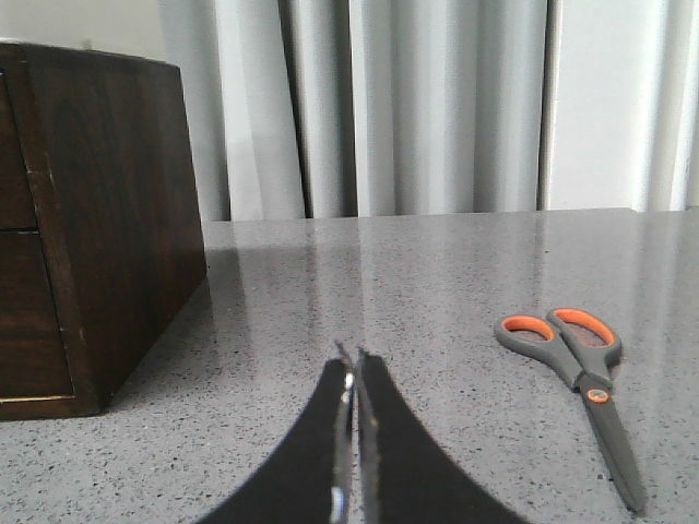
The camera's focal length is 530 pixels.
whats the distance gripper tips -> the scissors at (573, 343)
In cm, please. A rough figure will do. Spell it out.
Twenty-eight centimetres
